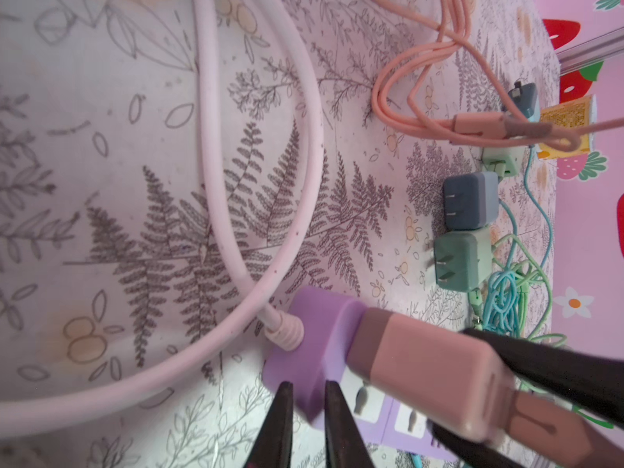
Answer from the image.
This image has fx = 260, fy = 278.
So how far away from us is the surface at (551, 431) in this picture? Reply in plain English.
I'd say 7.7 cm.
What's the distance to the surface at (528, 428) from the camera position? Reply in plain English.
Roughly 8.0 cm.
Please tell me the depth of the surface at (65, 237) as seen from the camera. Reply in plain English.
Its depth is about 7.5 cm.
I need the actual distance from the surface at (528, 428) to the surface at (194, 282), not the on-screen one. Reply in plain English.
Close to 12.0 cm.
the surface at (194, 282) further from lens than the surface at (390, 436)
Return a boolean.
false
